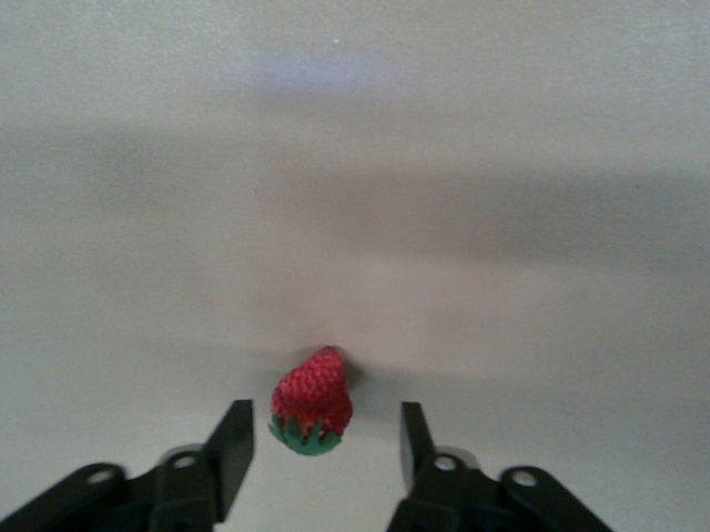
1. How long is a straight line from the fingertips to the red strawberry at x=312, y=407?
1.5 centimetres
